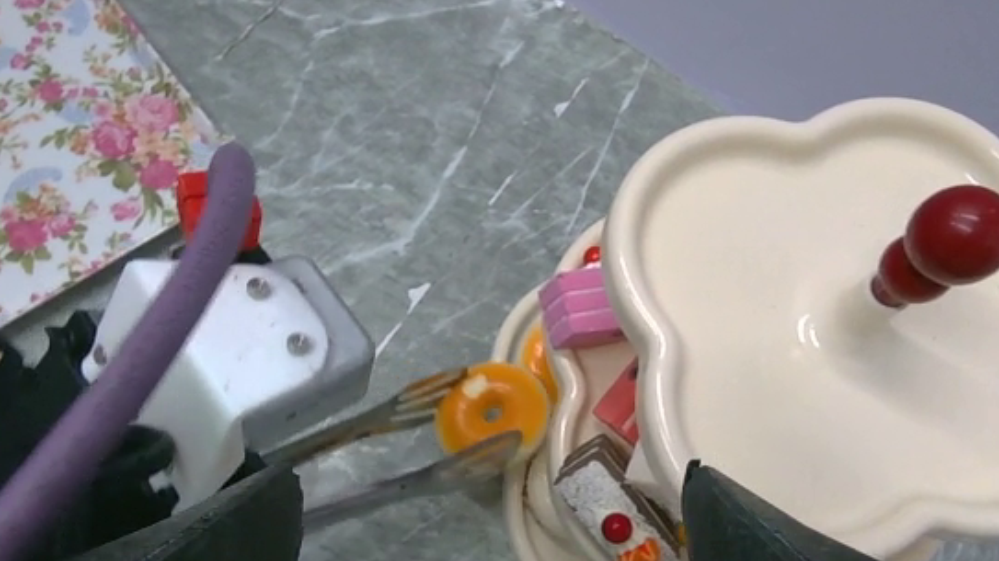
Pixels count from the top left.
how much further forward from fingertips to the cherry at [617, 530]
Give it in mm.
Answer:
76 millimetres forward.
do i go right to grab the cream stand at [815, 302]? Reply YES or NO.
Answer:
YES
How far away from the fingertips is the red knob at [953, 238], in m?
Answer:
Something like 0.158 metres.
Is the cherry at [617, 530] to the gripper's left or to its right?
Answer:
Easy: right.
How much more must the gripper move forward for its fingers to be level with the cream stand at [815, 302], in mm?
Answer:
The cream stand at [815, 302]: 126 millimetres.
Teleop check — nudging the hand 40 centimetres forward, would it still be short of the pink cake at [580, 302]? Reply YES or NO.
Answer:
NO
